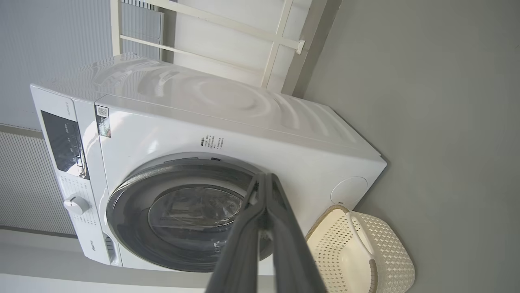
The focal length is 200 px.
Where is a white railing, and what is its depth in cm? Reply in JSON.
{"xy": [193, 11], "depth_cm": 92.5}
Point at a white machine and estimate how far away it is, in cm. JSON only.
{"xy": [163, 132], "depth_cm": 40.1}
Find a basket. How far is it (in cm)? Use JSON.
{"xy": [356, 261], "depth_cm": 59.5}
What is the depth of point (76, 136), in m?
0.39
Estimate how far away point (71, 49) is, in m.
1.00
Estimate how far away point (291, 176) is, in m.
0.49
